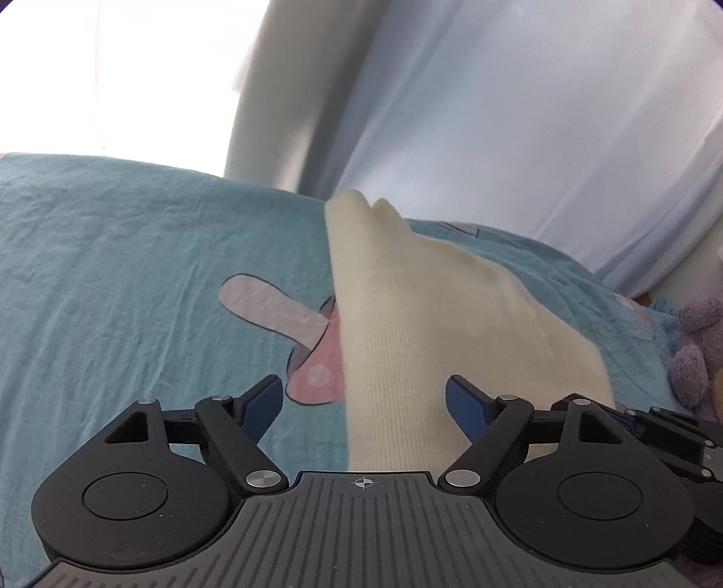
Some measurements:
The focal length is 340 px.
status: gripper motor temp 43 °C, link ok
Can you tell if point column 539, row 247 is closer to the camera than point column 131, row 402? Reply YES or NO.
NO
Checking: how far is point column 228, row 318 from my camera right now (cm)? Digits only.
21.3
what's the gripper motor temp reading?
43 °C
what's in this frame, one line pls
A black gripper in front of a cream piece of fabric on a teal printed sheet, with pale curtains behind.
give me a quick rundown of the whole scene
A cream cloth item is bunched up in front of a black gripper with blue-grey pads, over a teal sheet with a pink and white print. Pale curtains hang behind with bright light at the upper left. Part of a fuzzy purplish plush-looking thing shows at the right edge.
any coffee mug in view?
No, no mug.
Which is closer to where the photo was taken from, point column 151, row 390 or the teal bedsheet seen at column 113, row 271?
point column 151, row 390
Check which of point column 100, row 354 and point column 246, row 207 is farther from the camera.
point column 246, row 207
